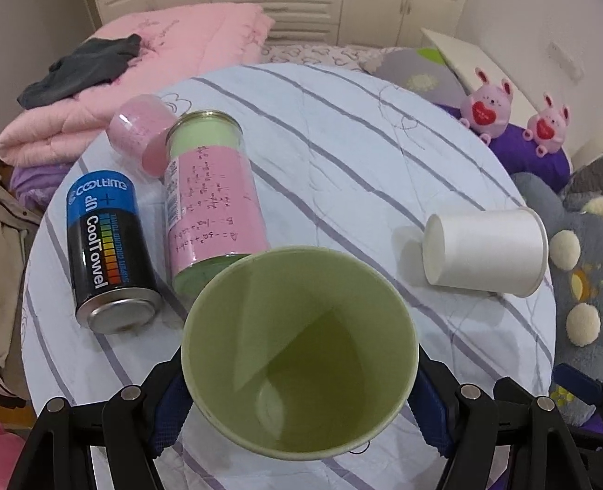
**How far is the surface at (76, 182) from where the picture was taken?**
About 16.8 centimetres

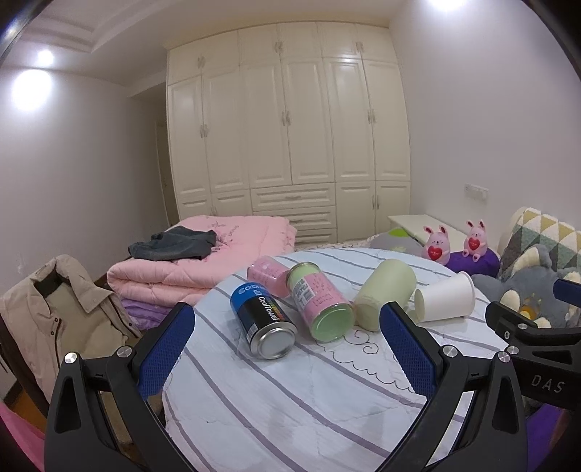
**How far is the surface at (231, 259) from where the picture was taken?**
About 97.6 centimetres

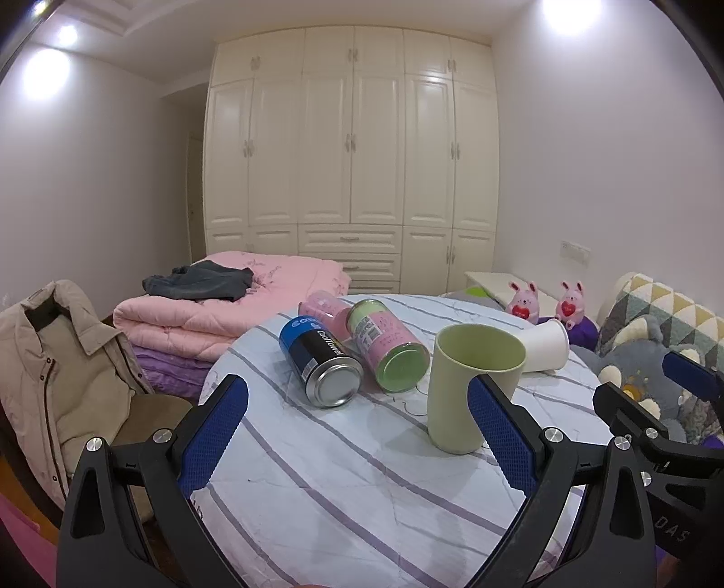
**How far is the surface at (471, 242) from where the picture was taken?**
About 206.7 centimetres

